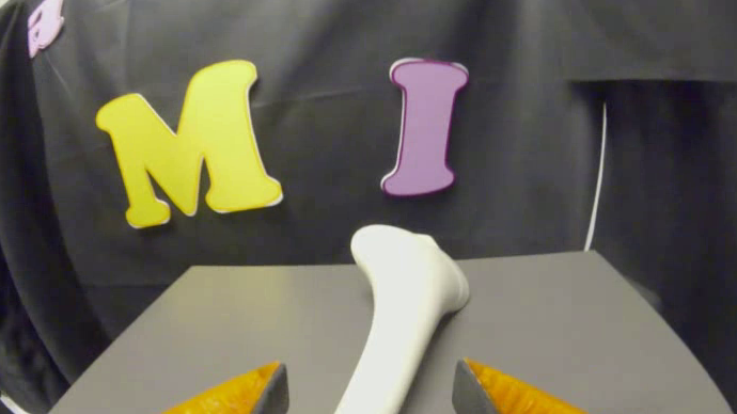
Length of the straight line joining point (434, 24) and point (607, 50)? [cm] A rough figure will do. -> 30 centimetres
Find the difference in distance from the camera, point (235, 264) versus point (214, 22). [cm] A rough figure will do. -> 15 centimetres
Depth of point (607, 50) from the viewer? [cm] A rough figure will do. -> 37 centimetres
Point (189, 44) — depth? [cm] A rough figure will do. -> 51 centimetres
